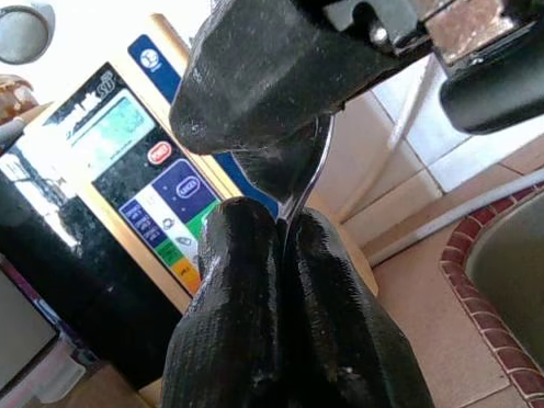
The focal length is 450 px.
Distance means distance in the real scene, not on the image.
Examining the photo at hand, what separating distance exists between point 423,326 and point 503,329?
5.4 centimetres

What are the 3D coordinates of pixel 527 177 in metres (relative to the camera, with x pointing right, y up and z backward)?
(0.219, 0.023, -0.393)

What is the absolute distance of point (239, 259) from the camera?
7.0 cm

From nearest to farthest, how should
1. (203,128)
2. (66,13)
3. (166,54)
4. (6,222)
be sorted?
(203,128), (166,54), (6,222), (66,13)

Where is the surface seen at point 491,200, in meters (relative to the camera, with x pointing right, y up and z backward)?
(0.195, 0.003, -0.405)

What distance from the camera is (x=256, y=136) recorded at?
82 millimetres

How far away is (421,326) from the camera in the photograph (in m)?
0.323

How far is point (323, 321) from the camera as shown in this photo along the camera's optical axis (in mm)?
63

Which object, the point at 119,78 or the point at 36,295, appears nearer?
the point at 119,78

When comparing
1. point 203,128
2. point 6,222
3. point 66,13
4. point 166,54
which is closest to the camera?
point 203,128

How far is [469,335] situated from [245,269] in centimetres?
26.3

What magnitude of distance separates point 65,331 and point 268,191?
330 mm

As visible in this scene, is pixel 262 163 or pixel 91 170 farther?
pixel 91 170

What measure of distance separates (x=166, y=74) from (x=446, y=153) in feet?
1.001

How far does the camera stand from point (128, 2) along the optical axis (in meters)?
0.473

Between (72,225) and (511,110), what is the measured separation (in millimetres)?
346

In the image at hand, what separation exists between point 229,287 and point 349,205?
0.436 meters

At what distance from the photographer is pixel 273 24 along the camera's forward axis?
59 millimetres

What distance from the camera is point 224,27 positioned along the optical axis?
0.066 metres

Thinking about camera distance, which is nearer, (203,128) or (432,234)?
(203,128)

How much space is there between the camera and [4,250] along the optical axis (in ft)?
1.199

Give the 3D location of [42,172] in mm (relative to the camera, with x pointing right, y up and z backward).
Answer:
(-181, 25, -337)

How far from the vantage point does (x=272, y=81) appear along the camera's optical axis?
0.064 meters
